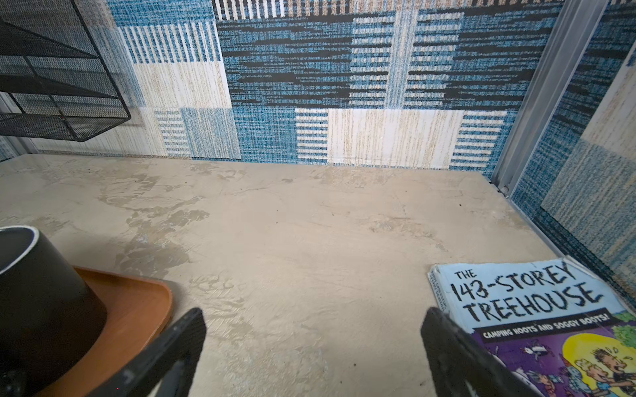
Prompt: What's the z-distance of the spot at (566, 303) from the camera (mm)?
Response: 189 millimeters, roughly.

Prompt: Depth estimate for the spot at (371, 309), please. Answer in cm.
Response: The camera is 22.3 centimeters from the spot at (371, 309).

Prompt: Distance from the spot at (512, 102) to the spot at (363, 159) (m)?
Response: I get 0.272 meters.

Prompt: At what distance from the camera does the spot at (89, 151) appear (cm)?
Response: Depth: 60.2 centimeters.

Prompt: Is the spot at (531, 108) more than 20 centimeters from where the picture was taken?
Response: yep

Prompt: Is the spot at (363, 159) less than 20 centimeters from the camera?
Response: nope

